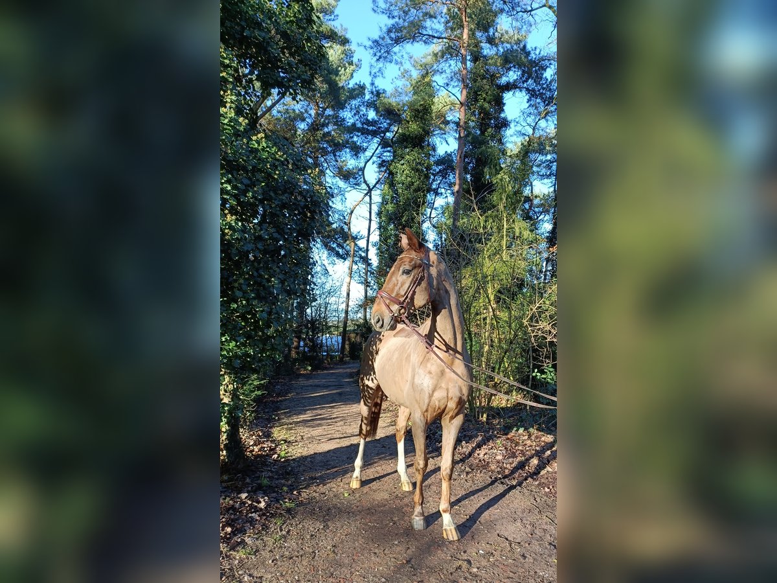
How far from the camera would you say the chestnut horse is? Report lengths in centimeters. 336 centimeters from the camera.
